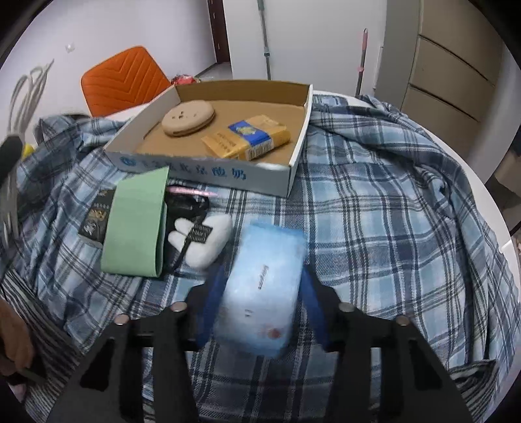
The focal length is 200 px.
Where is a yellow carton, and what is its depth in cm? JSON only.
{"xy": [247, 137], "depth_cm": 19.6}
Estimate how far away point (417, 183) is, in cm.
17.8
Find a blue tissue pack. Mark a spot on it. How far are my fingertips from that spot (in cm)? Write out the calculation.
Where the fingertips would meet: pixel (261, 272), depth ≈ 12.9 cm
Blue tissue pack: pixel (264, 286), depth ≈ 10.9 cm
Ahead = object depth - fingertip depth = 10.9 - 12.9 = -2.0 cm
Right of the fingertips ≈ 0.1 cm
Down from the fingertips ≈ 0.3 cm
Distance = √(ahead² + right² + down²) = √((-2.0)² + 0.1² + 0.3²) = 2.0 cm
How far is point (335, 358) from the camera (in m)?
0.103
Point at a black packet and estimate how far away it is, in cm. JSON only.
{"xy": [96, 218], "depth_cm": 15.5}
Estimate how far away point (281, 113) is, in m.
0.257
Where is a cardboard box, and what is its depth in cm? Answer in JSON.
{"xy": [208, 166], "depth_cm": 16.7}
